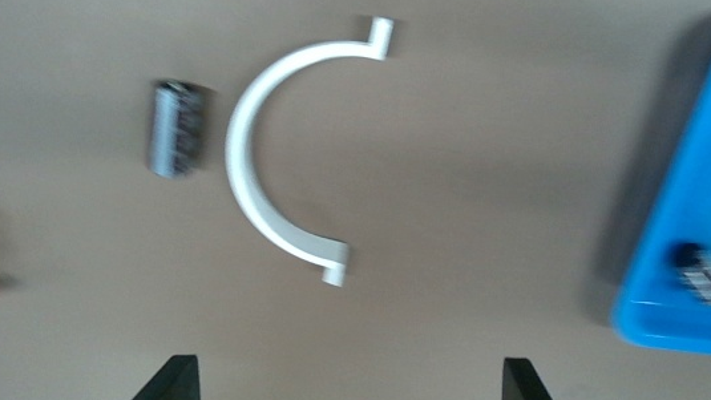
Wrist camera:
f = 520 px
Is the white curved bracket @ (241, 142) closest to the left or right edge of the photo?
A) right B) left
B
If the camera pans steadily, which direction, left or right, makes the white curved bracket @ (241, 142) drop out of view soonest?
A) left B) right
B
